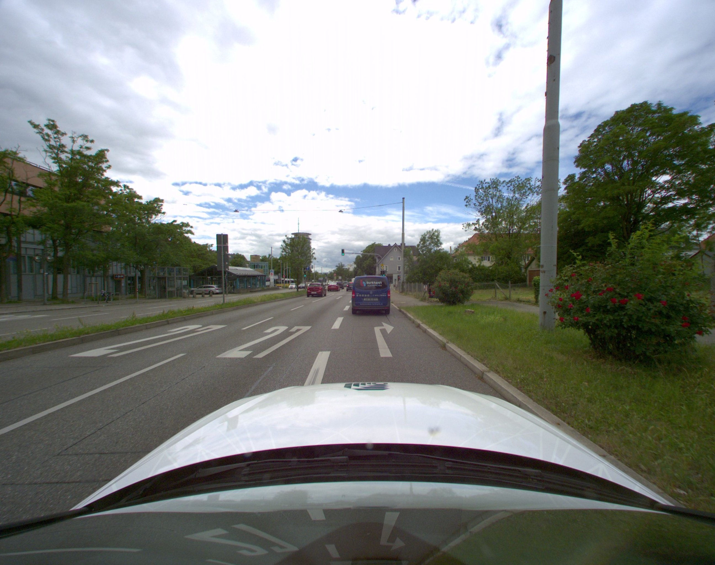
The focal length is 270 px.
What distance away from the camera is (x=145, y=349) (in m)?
6.09

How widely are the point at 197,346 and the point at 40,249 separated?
38616 millimetres

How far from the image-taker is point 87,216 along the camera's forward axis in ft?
75.9

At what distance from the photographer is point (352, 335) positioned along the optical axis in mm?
7807

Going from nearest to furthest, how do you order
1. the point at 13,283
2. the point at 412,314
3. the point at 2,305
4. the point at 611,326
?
1. the point at 611,326
2. the point at 412,314
3. the point at 2,305
4. the point at 13,283

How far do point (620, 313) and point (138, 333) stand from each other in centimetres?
1127

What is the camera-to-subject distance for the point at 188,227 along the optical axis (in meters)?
40.9

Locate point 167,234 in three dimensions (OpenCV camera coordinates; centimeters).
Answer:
(-2424, -571, 3329)

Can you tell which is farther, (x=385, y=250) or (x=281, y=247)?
(x=385, y=250)

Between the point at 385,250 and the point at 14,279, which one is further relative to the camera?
the point at 385,250

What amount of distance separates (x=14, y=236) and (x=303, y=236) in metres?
25.0

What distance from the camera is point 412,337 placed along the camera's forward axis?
24.2ft

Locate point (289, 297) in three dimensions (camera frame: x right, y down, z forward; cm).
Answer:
(-696, 154, 2546)

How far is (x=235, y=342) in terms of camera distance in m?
6.86

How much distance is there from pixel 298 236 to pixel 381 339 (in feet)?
93.7

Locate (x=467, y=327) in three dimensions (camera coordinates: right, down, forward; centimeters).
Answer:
(300, 130, 762)

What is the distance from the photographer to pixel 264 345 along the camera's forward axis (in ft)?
21.2

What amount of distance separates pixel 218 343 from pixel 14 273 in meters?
37.2

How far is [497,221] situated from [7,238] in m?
49.4

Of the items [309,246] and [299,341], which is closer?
[299,341]

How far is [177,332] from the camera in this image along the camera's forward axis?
8036 mm

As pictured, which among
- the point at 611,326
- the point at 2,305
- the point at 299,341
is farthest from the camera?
the point at 2,305

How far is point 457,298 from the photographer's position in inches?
511
